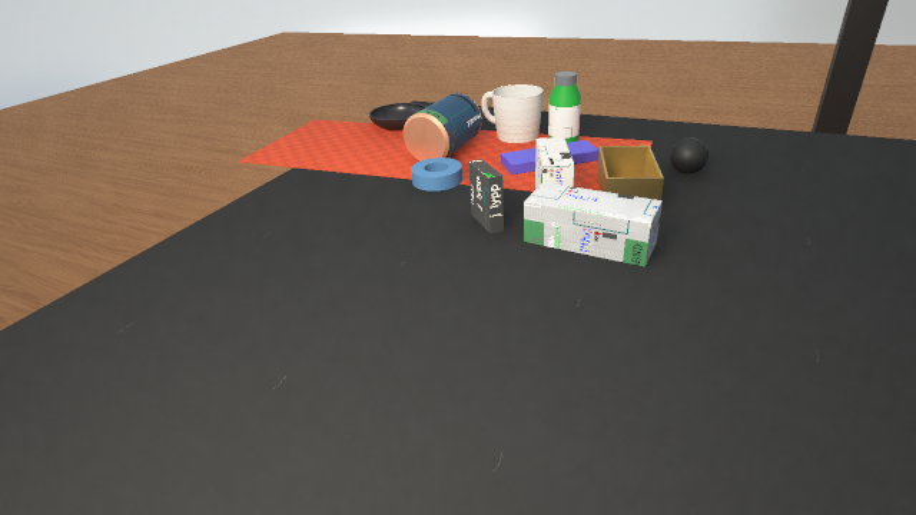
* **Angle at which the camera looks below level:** 32 deg
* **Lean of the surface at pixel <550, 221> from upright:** 0 deg
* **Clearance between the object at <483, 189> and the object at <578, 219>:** 29 mm
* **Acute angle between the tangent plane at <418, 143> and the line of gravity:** 0 deg
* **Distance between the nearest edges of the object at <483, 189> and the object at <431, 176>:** 81 mm
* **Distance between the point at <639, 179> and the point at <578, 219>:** 118 mm
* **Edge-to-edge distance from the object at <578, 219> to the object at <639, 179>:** 50 mm
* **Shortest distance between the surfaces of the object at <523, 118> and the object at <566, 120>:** 16 mm
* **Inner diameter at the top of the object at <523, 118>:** 73 mm
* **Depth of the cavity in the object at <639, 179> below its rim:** 36 mm
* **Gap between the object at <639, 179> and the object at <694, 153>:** 30 mm
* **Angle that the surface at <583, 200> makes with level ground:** 0 deg
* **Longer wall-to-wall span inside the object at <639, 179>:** 96 mm
